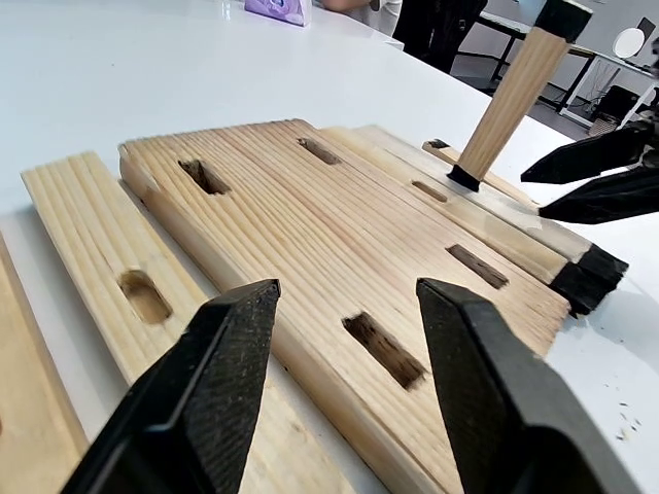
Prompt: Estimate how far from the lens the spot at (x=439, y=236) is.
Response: The spot at (x=439, y=236) sits about 197 mm away.

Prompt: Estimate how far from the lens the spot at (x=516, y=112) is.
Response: The spot at (x=516, y=112) sits about 228 mm away.

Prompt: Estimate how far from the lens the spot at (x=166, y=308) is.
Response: The spot at (x=166, y=308) sits about 127 mm away.

